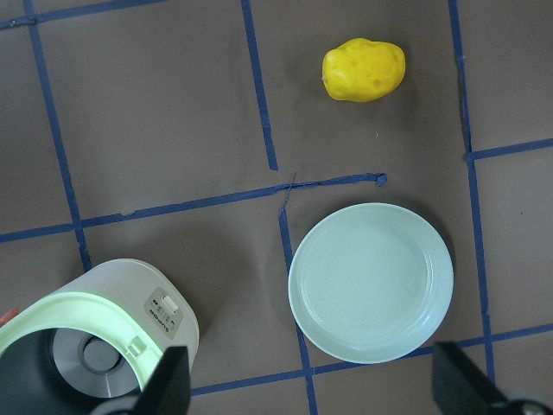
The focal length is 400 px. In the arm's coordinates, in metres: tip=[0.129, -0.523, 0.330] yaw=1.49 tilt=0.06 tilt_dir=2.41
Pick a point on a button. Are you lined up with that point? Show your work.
Button: at (168, 300)
Spot straight below the gripper: (280, 237)
Offset right in the picture ≈ -0.120 m
Offset up in the picture ≈ -0.052 m
Picture right, in the arm's axes = (cos(yaw), sin(yaw)) = (cos(1.49), sin(1.49)) = (0.081, 0.997)
Picture up, in the arm's axes = (-sin(yaw), cos(yaw)) = (-0.997, 0.081)
Move = offset right · picture right + offset up · picture up = -0.120 · (0.081, 0.997) + (-0.052) · (-0.997, 0.081) = (0.042, -0.124) m
Goal = tip + move = (0.129, -0.523) + (0.042, -0.124) = (0.171, -0.647) m
Length of the move = √(0.042² + (-0.124)²) = 0.131 m
Lined up (within 0.02 m)? 0.131 ≥ 0.02, so no
